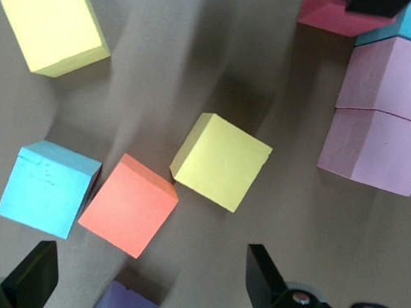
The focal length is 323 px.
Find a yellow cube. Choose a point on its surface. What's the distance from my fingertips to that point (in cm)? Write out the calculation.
Where the fingertips would meet: pixel (152, 260), depth ≈ 16.4 cm
Yellow cube: pixel (221, 160), depth ≈ 26.9 cm
Forward = object depth - fingertip depth = 26.9 - 16.4 = 10.5 cm
Right of the fingertips ≈ 5.1 cm
Down from the fingertips ≈ -4.4 cm
Straight-line distance = sqrt(forward^2 + right^2 + down^2) = sqrt(10.5^2 + 5.1^2 + (-4.4)^2) = 12.5 cm
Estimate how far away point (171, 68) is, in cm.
31.6
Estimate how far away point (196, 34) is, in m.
0.314
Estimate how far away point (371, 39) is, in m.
0.301
